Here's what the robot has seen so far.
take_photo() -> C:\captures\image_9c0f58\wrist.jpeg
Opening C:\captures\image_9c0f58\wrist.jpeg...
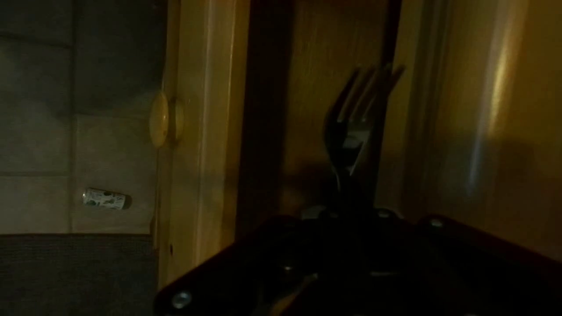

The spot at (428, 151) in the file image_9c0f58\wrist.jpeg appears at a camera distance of 7.4 in.
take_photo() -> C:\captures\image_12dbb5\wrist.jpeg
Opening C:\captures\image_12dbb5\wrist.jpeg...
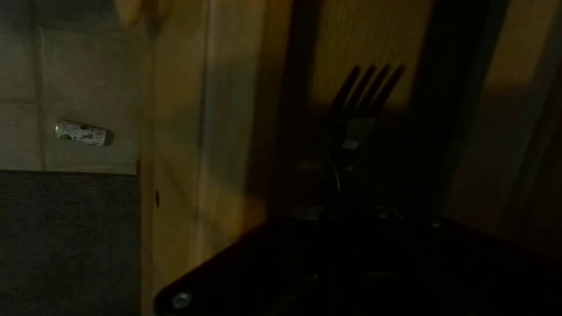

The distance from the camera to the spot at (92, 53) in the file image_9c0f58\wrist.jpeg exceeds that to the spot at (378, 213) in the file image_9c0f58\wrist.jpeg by 27.0 in.
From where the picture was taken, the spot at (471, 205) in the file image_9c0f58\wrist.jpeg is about 6.6 in away.
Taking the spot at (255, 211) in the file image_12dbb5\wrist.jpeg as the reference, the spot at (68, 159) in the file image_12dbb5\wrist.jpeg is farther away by 25.3 in.
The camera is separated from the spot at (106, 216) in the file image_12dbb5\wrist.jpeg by 33.0 in.
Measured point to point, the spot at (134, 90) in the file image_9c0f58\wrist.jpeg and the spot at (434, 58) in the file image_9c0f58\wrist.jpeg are 33.4 in apart.
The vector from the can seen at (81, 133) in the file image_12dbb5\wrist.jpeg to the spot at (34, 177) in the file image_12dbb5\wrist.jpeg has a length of 5.7 in.
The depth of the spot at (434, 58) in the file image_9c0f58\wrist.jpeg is 7.8 in.
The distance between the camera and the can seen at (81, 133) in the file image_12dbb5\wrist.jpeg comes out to 29.5 in.
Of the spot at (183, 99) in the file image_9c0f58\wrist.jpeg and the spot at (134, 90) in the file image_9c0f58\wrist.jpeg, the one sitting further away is the spot at (134, 90) in the file image_9c0f58\wrist.jpeg.
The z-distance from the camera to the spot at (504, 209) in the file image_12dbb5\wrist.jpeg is 6.2 in.
